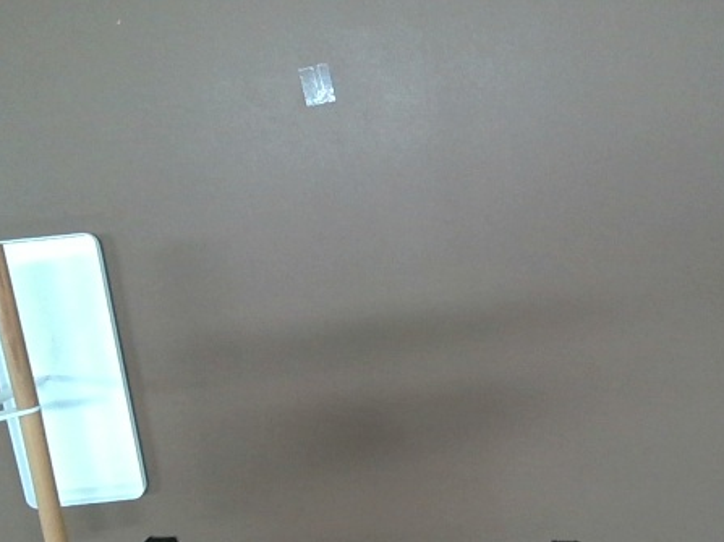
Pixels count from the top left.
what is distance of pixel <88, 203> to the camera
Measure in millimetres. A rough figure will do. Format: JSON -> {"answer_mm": 546}
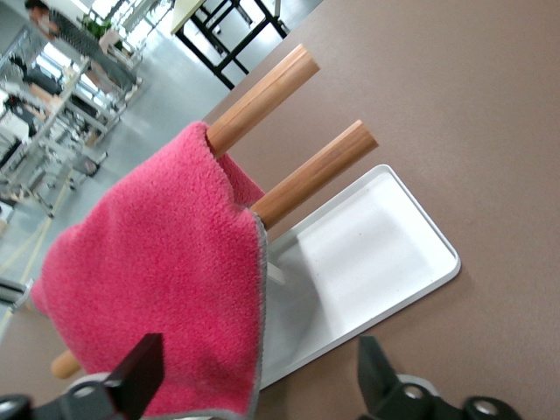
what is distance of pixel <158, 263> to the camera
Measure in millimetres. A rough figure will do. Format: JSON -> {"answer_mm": 173}
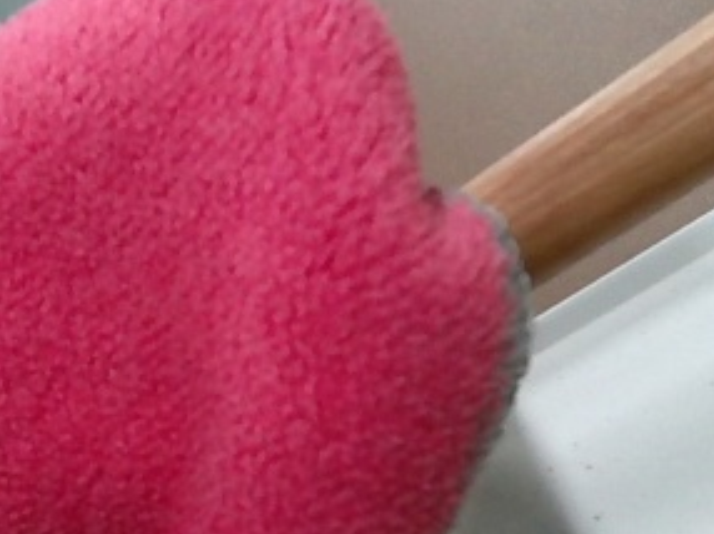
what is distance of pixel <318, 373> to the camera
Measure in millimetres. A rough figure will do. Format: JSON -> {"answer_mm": 100}
